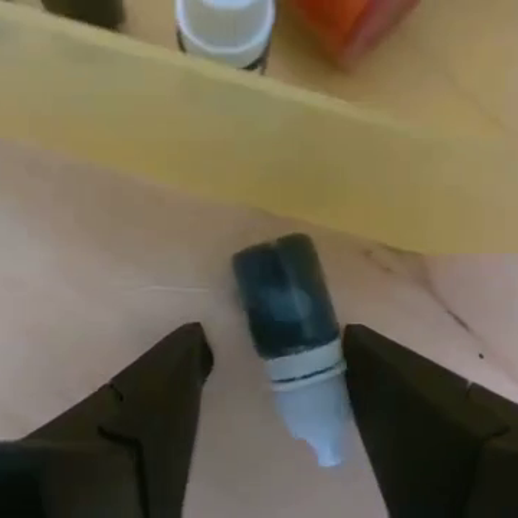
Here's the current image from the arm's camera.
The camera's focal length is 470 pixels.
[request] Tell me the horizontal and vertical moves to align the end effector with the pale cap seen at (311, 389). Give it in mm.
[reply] 6 right, then 1 down
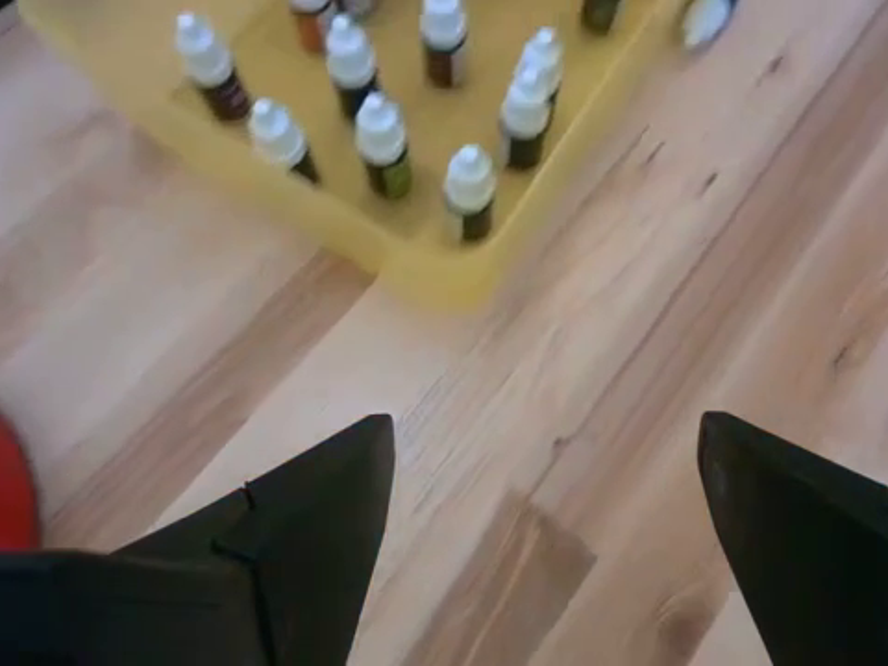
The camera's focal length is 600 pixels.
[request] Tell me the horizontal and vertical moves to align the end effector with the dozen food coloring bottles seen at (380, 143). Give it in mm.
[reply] 53 left, then 48 up
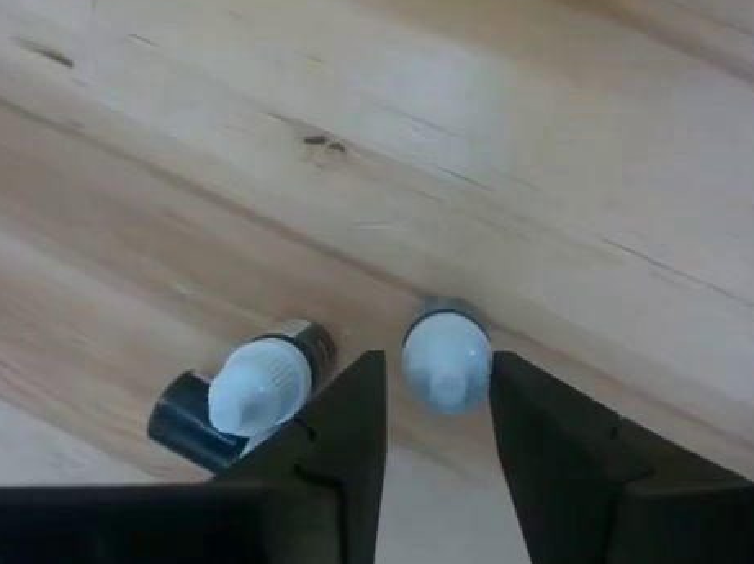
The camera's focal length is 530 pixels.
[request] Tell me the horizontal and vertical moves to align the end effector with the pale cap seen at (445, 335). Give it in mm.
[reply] 2 right, then 6 up
